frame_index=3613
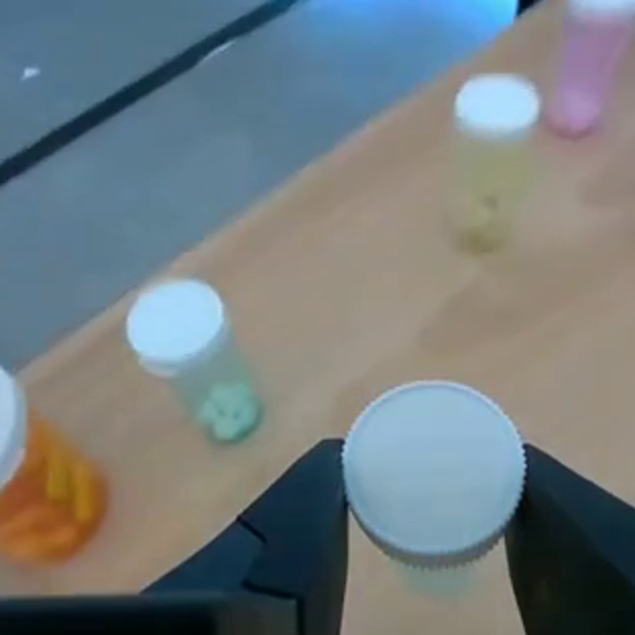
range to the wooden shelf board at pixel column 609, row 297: 9.7 inches
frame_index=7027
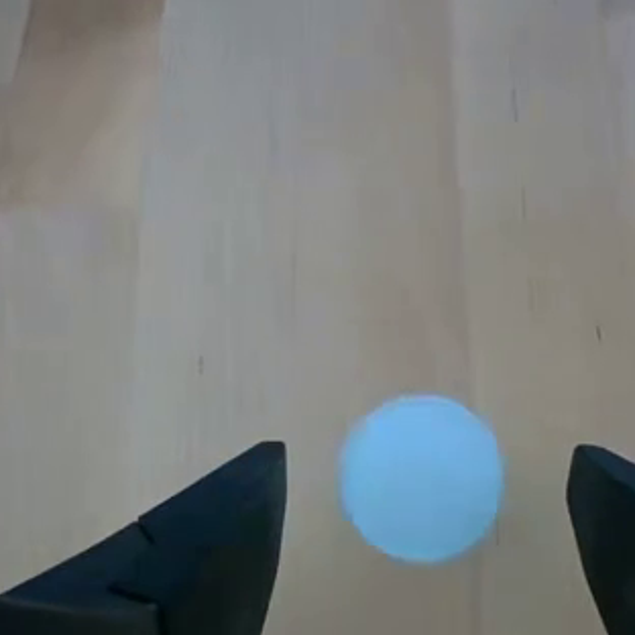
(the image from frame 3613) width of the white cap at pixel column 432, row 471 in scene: 1.1 inches
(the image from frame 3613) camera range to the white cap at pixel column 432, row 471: 3.7 inches
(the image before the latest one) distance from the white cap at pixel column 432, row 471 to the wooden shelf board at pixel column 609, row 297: 6.9 inches
